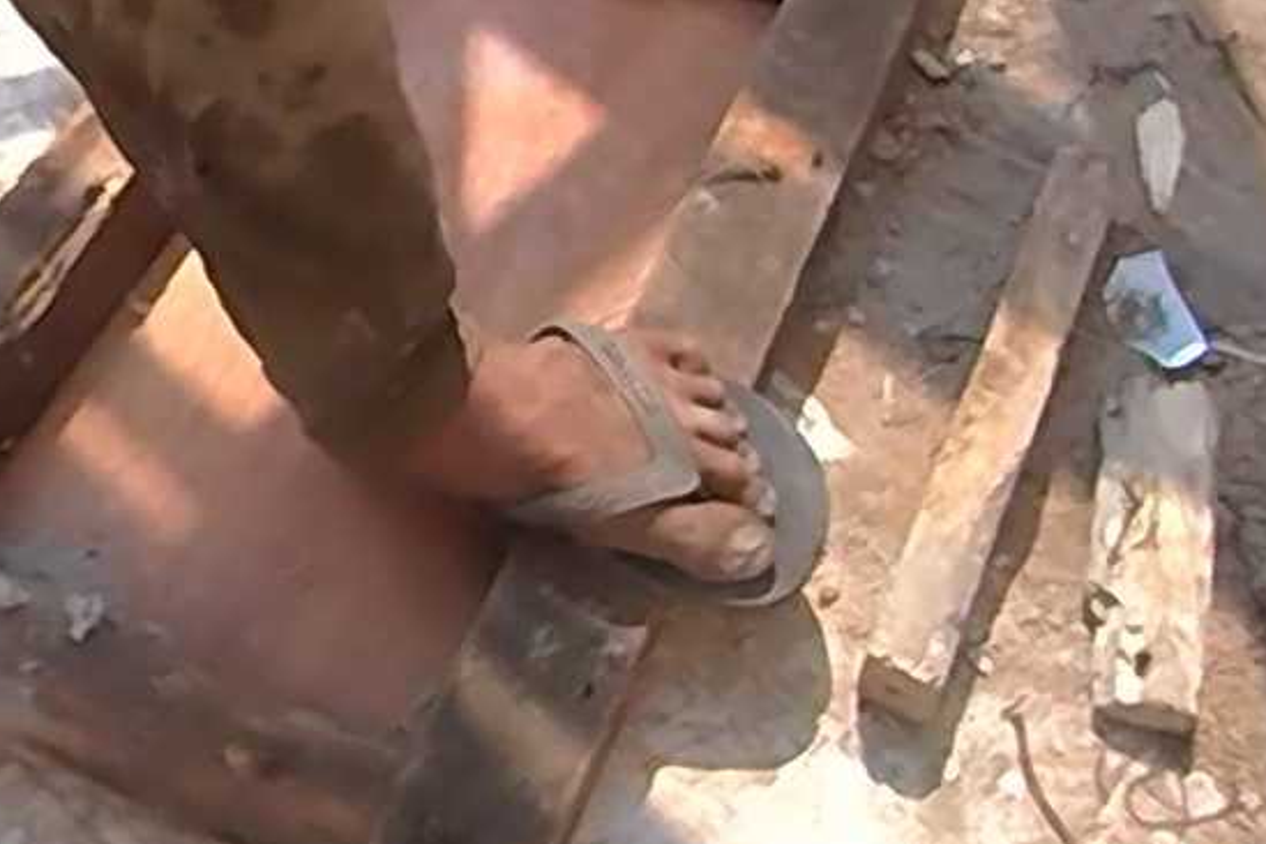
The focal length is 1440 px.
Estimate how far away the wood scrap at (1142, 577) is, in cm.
68.4
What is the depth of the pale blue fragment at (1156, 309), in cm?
78.2
